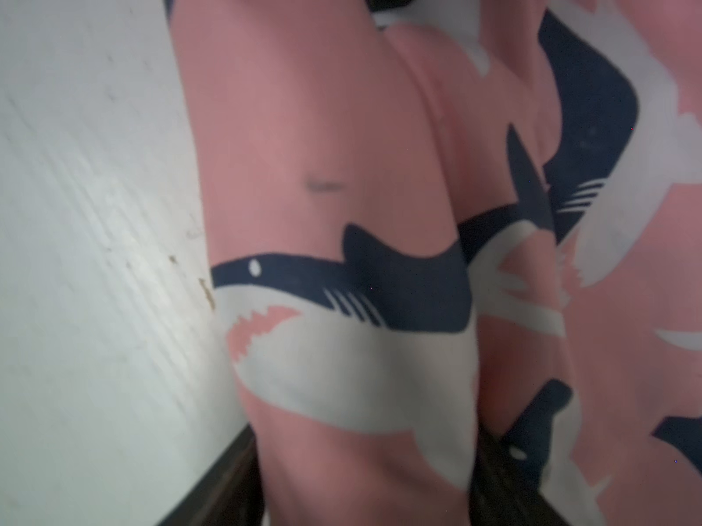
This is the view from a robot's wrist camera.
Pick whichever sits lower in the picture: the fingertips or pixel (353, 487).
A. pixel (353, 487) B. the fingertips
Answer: A.
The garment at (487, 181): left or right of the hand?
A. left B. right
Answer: B.
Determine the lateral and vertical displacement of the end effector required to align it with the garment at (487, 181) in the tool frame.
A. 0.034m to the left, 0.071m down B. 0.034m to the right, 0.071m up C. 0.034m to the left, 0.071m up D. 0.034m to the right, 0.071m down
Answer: B.
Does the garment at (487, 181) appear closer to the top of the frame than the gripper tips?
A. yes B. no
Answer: A.
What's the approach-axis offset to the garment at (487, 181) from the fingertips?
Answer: 0.016m
